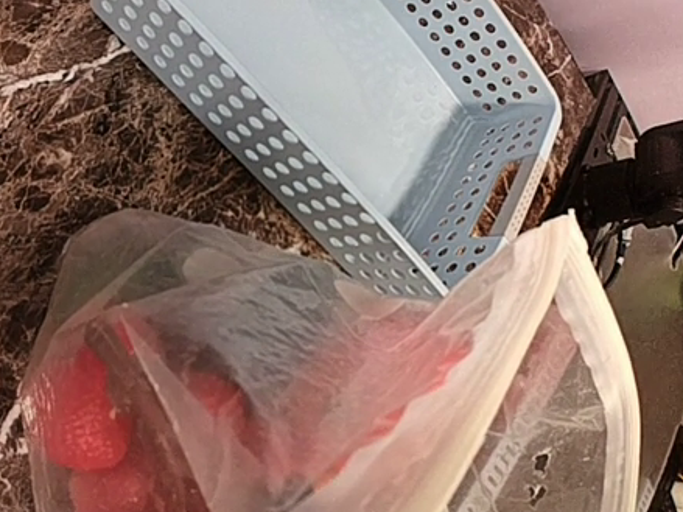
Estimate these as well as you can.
Operator: depth from camera for the spot at pixel (112,192)
Give it in centimeters.
Robot: 27.1 centimeters
Operator: Depth to the spot at pixel (240,171), please. Give it in centimeters.
Robot: 31.7 centimeters
Operator: Is it the spot at pixel (406,16) or the spot at pixel (67,94) that's farther from the camera?
Robot: The spot at pixel (406,16)
